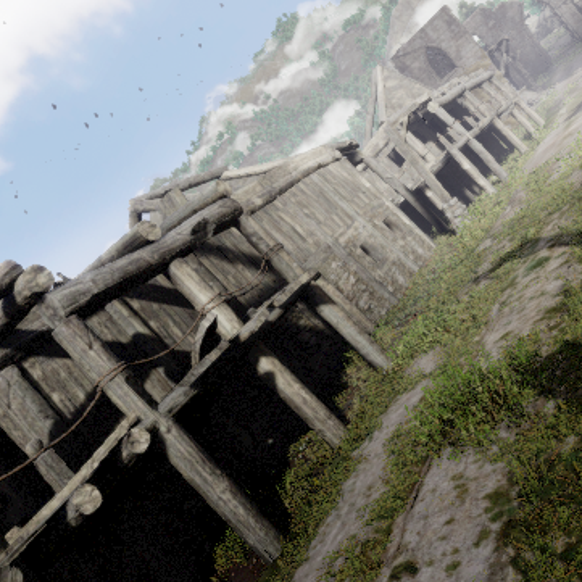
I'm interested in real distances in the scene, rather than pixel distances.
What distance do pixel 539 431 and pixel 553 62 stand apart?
213ft

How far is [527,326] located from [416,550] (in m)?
3.54

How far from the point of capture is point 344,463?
24.9 ft

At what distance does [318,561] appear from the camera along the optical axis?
5897mm

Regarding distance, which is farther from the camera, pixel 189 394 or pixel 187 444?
pixel 189 394

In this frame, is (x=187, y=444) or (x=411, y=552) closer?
(x=411, y=552)

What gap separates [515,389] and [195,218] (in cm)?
682

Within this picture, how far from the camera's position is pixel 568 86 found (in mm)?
34974

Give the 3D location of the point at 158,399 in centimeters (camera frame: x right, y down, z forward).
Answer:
(-247, 205, 1018)

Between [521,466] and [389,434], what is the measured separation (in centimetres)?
297

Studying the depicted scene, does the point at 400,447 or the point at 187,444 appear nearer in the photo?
the point at 400,447

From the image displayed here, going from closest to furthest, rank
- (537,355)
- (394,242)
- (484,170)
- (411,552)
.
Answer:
(411,552) < (537,355) < (394,242) < (484,170)

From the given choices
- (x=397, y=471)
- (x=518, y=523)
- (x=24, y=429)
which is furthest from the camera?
(x=24, y=429)

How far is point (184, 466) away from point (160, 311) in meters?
4.65

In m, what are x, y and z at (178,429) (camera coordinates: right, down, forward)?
(-1.53, 1.92, 7.41)

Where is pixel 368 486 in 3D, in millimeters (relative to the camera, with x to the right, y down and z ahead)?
(1006, 2464, 6547)

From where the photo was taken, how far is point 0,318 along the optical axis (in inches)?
326

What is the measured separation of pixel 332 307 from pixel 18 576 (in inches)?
273

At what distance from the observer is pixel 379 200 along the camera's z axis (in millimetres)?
19489

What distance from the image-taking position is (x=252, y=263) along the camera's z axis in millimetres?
13744

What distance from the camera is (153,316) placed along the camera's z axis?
36.5 ft

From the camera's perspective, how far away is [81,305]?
7.90m

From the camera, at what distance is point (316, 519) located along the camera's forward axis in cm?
690
